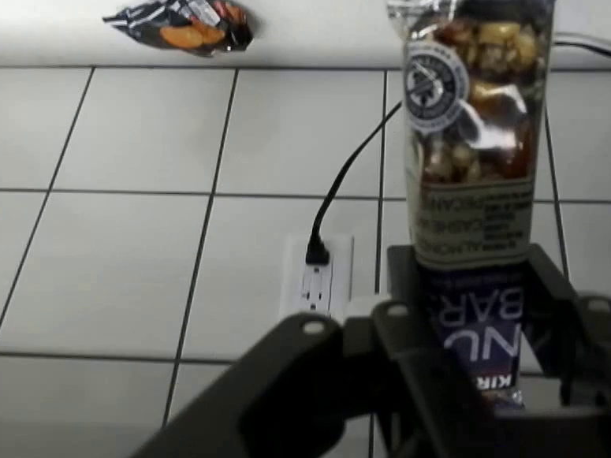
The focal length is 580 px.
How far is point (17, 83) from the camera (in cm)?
78.3
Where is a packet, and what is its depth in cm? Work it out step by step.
Location: (188, 20)
Edges: (126, 8), (251, 32)
Size in pixels = sqrt((251 - 126)^2 + (32 - 8)^2) = 127 px
Physical size ≈ 15.1 cm
Distance from the camera = focal length * physical size / size in pixels = 580 * 15.1 / 127 = 69.0 cm
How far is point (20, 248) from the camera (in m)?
0.654
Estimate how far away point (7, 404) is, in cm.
56.3
